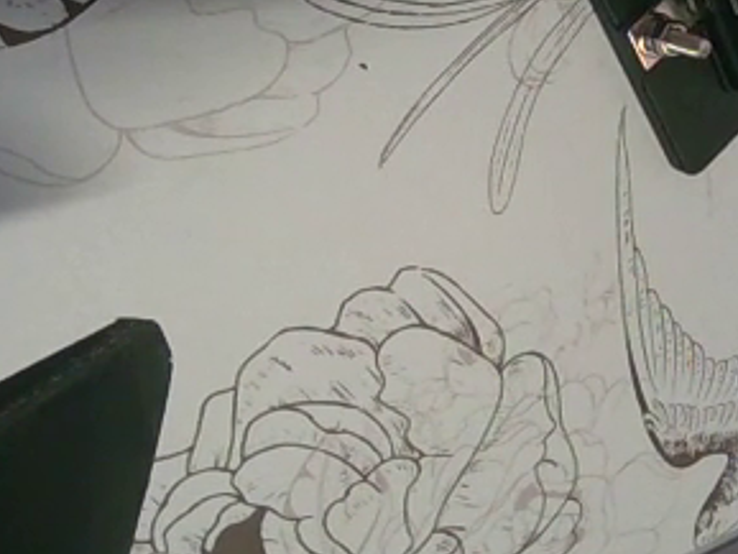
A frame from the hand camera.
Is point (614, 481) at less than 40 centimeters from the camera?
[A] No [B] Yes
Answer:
B
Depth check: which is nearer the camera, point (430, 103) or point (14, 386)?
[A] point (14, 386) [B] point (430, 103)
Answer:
A
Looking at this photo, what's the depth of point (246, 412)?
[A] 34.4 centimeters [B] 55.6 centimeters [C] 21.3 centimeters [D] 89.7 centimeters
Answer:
C
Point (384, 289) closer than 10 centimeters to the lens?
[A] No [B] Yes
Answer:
A
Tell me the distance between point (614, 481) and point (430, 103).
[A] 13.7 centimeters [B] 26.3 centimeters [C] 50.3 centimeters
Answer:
A
